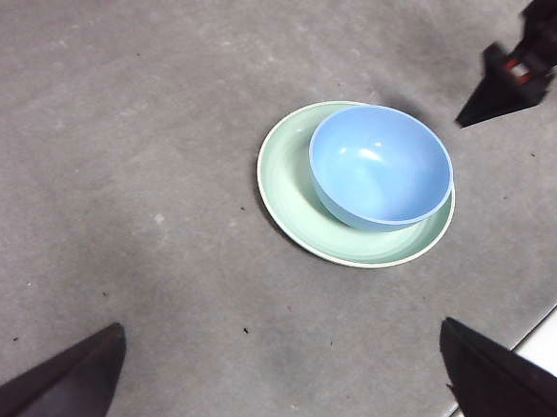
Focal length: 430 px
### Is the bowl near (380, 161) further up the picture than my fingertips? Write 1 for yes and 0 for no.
1.

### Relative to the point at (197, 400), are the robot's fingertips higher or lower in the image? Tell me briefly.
In the image, the robot's fingertips appear higher than the point at (197, 400).

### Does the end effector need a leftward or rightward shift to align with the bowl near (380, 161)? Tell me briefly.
To center on the bowl near (380, 161), the arm must translate right.

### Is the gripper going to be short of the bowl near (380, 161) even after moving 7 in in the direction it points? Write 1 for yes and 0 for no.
1

